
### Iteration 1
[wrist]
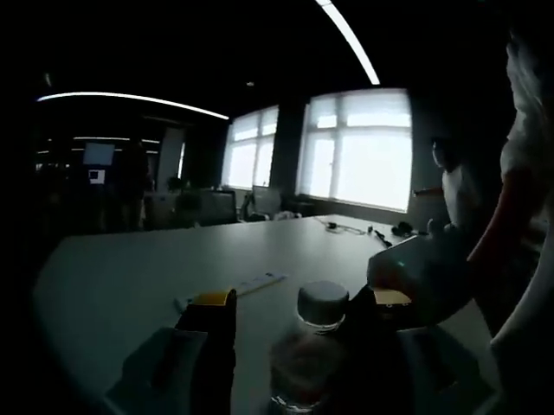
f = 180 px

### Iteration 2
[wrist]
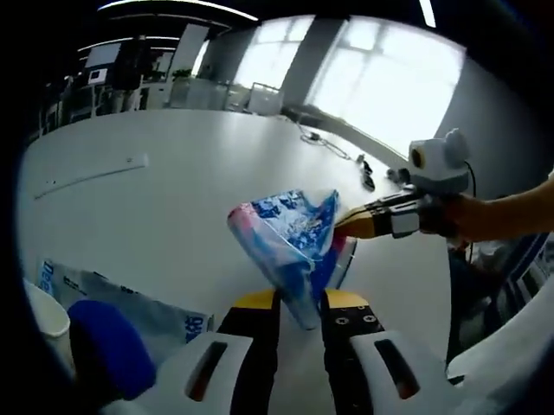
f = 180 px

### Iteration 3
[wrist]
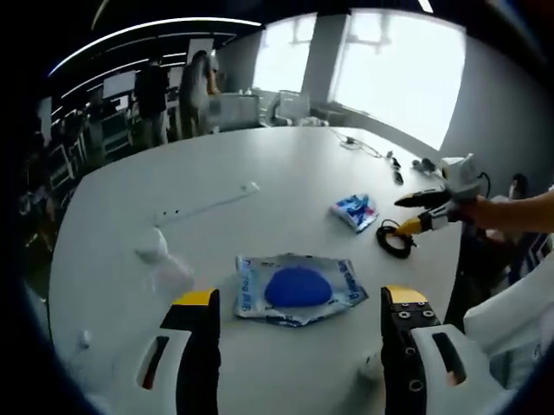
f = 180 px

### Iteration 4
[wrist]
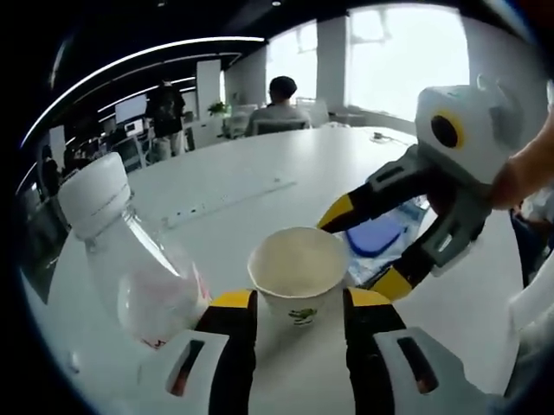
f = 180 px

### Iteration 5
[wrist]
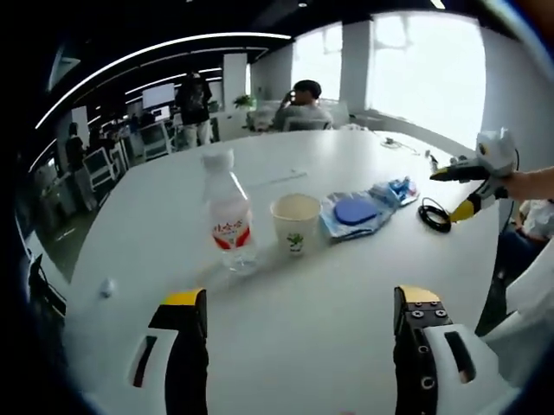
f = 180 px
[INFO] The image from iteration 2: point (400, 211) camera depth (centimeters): 18
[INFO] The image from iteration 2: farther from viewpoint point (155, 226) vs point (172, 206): point (172, 206)
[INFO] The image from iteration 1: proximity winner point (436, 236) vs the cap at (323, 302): cap at (323, 302)
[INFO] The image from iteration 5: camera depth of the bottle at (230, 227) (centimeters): 19
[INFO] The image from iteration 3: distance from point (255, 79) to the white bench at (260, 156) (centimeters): 413
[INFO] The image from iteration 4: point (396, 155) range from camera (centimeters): 67
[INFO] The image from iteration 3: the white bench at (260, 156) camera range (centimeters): 69
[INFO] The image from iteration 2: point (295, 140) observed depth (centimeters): 74
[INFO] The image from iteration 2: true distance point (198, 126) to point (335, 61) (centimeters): 243
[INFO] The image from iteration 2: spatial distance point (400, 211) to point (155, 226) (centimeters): 29
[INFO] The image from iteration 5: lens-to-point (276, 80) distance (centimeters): 415
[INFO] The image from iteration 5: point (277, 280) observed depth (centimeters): 25
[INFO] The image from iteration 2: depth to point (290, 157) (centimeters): 53
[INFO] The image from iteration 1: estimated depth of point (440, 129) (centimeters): 156
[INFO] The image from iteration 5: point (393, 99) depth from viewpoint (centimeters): 193
